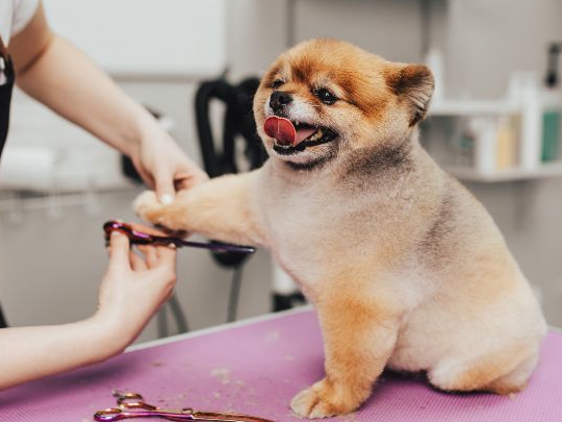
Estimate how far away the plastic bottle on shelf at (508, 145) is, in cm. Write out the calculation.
Edge pixels: (507, 115), (507, 169)
Actual size ≈ 17.0 cm
Size in pixels = 169 − 115 = 54 px
Focal length ≈ 710 px
Distance = focal length × actual size / size in pixels = 710 × 17.0 / 54 = 223.5 cm
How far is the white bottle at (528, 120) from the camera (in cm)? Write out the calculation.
Edge pixels: (523, 71), (527, 169)
Actual size ≈ 31.7 cm
Size in pixels = √((527 − 523)² + (169 − 71)²) = 98 px
Distance = focal length × actual size / size in pixels = 710 × 31.7 / 98 = 229.7 cm
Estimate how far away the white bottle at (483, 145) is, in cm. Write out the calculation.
Edge pixels: (483, 116), (483, 174)
Actual size ≈ 17.7 cm
Size in pixels = 174 − 116 = 58 px
Distance = focal length × actual size / size in pixels = 710 × 17.7 / 58 = 216.7 cm
